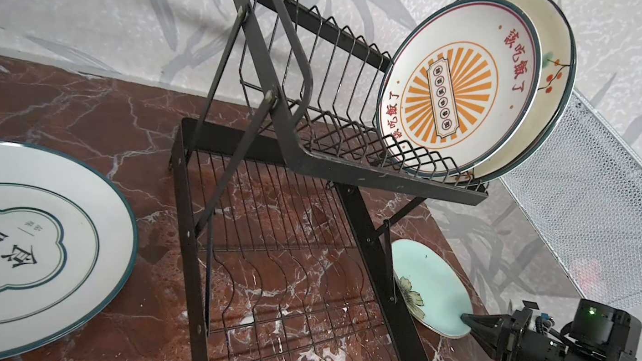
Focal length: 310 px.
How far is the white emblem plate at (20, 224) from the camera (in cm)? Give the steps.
Actual size ≈ 19.3 cm
Opposite edges: (20, 144), (20, 353)
Apparent size = 353 − 144 = 209 px
Depth = focal length × actual size ÷ apparent size = 310 × 19.3 ÷ 209 = 28.6 cm
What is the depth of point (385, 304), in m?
0.478
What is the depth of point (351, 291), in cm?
49.9
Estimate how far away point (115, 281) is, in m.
0.295
